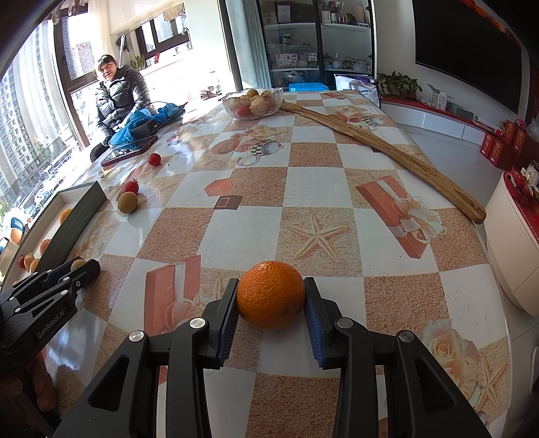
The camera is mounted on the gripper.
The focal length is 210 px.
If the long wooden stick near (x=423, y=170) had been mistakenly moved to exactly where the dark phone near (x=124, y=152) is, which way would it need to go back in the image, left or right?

right

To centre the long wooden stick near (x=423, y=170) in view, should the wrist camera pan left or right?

right

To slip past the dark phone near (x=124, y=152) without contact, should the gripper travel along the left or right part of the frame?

right

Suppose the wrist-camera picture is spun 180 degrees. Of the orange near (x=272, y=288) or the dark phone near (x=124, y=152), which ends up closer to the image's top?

the orange

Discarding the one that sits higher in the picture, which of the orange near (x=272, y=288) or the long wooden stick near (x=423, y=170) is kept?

the orange

